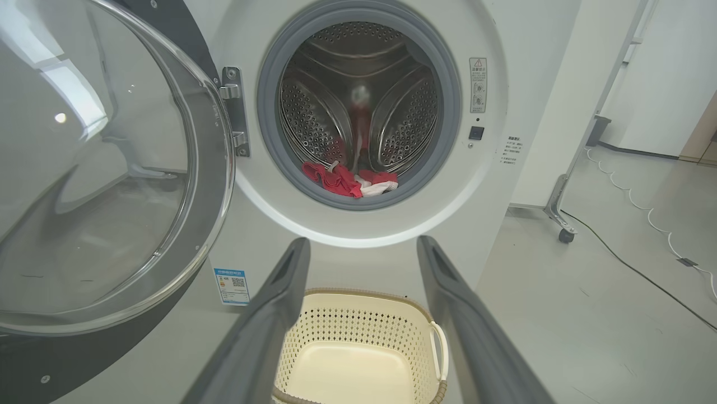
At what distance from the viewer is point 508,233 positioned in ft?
3.935

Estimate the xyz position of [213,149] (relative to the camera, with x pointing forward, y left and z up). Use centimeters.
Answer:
(30.3, 16.4, 7.3)

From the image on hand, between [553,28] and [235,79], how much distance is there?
1.448 ft

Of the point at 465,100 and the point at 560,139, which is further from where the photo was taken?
the point at 560,139

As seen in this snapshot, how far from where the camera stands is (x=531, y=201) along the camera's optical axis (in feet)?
3.784

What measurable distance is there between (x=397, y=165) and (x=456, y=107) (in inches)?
5.06

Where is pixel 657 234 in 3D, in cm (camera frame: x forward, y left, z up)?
(119.4, -135.8, -9.2)

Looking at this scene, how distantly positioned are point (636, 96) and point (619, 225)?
160.7 cm

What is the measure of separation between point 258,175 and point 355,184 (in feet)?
0.547

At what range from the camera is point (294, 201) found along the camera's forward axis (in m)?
0.490

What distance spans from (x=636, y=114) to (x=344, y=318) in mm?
2928

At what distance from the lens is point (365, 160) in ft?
1.687

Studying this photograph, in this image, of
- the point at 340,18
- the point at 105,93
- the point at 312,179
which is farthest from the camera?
the point at 312,179

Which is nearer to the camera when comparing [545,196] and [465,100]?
[465,100]

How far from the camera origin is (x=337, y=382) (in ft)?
1.590

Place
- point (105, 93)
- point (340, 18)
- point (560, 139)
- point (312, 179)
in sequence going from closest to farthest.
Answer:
point (105, 93) < point (340, 18) < point (312, 179) < point (560, 139)

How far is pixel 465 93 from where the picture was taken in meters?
0.404

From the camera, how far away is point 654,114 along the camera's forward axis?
6.796ft

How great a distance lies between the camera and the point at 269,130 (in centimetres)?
42.6

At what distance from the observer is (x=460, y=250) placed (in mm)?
538

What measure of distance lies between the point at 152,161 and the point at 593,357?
1.084 m

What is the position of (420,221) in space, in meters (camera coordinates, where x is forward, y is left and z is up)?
(0.505, -0.111, -0.013)

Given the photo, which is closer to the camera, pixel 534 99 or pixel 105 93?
pixel 105 93
